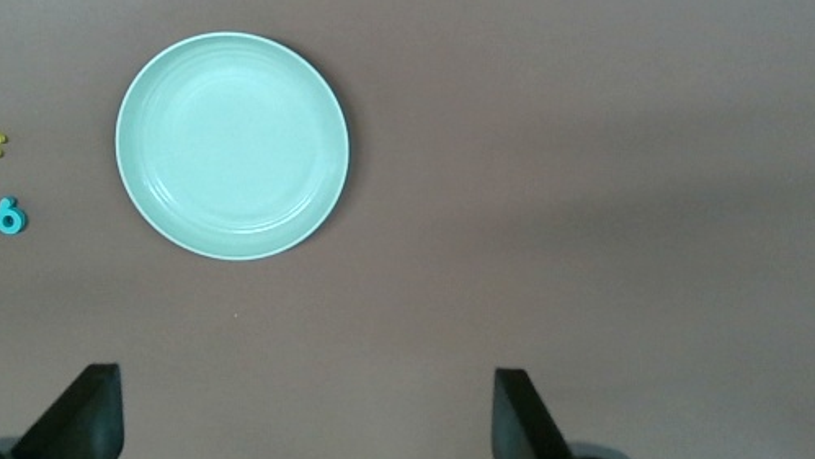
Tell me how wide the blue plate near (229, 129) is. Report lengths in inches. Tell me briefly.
To fit around the blue plate near (229, 129), the fingers should spread 7.8 in.
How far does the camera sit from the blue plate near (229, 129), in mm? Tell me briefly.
Relative to the camera, the blue plate near (229, 129) sits at a depth of 554 mm.
